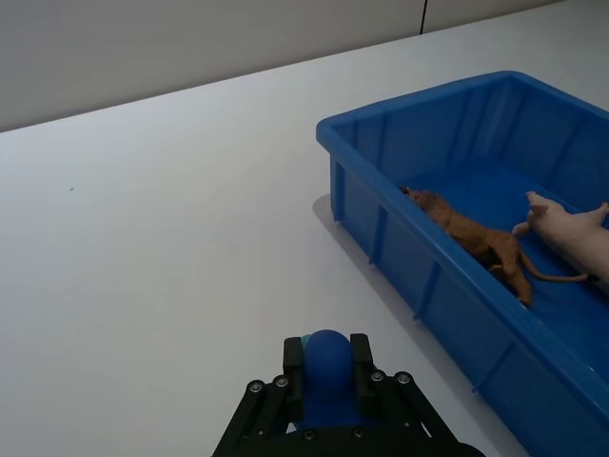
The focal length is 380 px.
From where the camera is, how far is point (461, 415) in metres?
0.181

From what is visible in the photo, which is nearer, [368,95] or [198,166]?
[198,166]

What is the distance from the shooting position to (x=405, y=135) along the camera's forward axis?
0.256 meters

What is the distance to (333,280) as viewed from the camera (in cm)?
24.0

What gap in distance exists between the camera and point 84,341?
20.1 centimetres

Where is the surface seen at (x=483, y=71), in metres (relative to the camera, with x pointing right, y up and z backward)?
(0.220, 0.186, -0.459)

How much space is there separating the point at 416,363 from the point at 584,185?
175mm

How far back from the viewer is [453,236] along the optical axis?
217 millimetres

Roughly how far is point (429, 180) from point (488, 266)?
0.088 meters

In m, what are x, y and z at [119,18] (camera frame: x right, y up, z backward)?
(-0.180, 0.197, -0.359)

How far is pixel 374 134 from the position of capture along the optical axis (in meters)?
0.242

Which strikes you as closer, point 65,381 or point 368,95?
point 65,381

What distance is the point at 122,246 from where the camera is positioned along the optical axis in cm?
24.7

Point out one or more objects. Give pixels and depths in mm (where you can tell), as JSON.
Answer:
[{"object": "blue ball", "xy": [327, 353]}, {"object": "table", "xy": [171, 209], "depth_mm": 274}]

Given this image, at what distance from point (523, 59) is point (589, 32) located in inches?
6.85

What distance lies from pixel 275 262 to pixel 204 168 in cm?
11.4

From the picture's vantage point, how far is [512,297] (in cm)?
13.9
